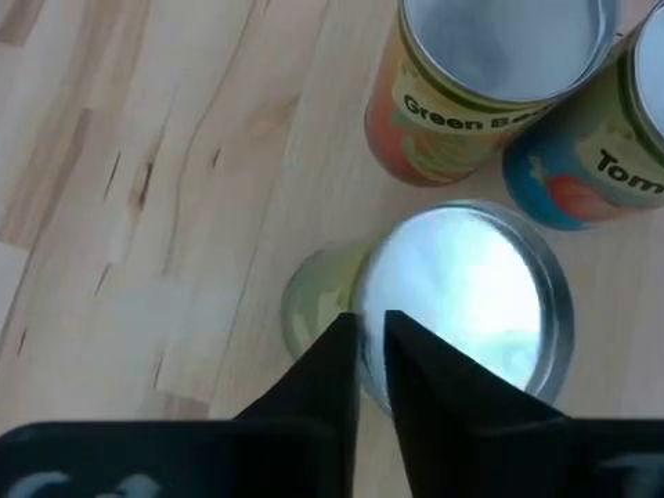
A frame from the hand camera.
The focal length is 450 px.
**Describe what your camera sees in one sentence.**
Seen from above, three food cans, two with partly visible labels reading "Green Be" and "Tom", stand on a light wooden surface, with the dark gripper's fingers at one of them.

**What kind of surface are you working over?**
A light wooden surface

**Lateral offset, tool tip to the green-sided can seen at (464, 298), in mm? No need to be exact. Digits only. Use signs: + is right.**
25

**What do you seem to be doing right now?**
I seem to be grasping or releasing a can near two others.

